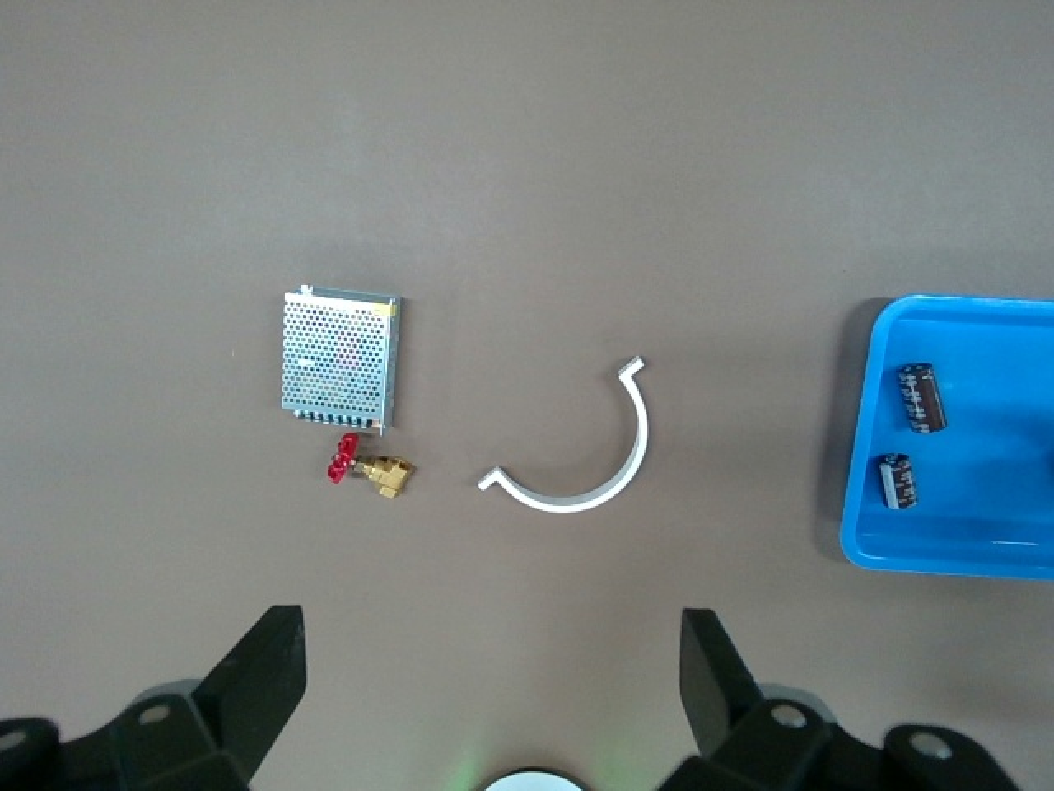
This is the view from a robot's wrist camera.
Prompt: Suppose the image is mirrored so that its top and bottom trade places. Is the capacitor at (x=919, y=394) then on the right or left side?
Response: Right

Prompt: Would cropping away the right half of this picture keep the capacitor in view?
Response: No

